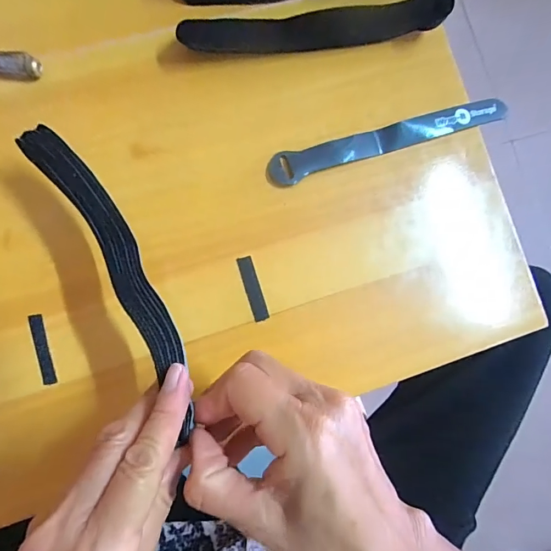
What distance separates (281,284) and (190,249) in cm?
7.0

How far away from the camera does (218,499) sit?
0.18 m

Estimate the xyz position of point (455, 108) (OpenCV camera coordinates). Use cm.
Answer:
(14.1, -13.1, 32.2)

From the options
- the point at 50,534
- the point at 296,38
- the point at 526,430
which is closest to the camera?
the point at 50,534

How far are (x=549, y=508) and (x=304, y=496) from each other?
5.571 ft

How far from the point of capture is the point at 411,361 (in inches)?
12.02

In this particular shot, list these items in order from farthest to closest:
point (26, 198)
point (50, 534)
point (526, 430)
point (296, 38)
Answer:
point (526, 430) > point (296, 38) > point (26, 198) > point (50, 534)

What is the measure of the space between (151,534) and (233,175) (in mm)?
225

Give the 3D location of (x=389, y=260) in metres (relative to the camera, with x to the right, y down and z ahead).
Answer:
(0.087, -0.011, 0.311)

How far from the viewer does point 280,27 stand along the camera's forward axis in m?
0.32

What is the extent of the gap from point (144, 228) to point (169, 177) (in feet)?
0.14

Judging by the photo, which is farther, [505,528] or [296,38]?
[505,528]

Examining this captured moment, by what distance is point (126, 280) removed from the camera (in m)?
0.22

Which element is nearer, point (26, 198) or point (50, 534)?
point (50, 534)

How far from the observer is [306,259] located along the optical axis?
0.30 m

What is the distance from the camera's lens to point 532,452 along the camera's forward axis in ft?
4.80

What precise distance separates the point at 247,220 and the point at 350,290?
0.303 feet

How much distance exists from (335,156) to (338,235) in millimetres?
60

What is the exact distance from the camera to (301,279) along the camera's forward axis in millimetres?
302

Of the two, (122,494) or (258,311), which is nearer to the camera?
(122,494)

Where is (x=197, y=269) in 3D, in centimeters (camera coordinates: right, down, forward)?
(-5.5, -0.4, 29.1)

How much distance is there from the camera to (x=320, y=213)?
1.007 ft

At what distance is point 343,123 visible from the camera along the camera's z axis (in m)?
0.31
